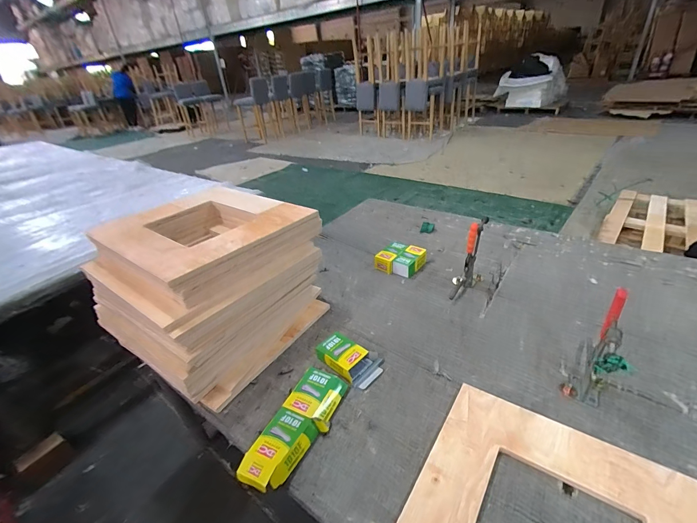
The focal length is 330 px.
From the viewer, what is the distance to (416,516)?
1.689ft

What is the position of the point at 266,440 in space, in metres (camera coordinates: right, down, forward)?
(-0.154, 0.337, 0.622)

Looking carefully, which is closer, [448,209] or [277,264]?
[277,264]

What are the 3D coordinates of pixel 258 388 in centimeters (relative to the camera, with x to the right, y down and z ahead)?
(-20.7, 29.1, 75.9)

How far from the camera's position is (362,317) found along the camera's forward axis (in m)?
0.941

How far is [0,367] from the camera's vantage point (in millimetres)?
1035

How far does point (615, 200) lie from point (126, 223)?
9.357 feet

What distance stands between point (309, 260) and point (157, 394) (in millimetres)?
1088

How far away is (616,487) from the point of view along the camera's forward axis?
20.68 inches

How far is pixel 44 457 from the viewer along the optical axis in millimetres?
1152

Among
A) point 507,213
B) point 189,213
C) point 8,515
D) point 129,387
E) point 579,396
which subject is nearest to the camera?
point 579,396

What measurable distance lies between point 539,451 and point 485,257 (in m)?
0.669

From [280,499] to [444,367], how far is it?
707mm

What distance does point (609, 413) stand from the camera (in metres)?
0.641

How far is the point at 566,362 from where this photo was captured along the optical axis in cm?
74.5

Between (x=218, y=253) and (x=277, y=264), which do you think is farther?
(x=277, y=264)

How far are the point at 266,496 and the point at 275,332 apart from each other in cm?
58.8

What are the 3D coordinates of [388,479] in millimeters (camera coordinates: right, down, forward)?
(69, 379, 575)

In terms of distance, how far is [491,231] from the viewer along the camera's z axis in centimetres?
128.2

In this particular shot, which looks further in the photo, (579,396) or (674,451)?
(579,396)

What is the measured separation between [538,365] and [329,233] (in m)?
0.914

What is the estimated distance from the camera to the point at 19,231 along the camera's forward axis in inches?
55.60

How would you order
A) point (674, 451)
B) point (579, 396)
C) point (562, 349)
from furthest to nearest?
1. point (562, 349)
2. point (579, 396)
3. point (674, 451)
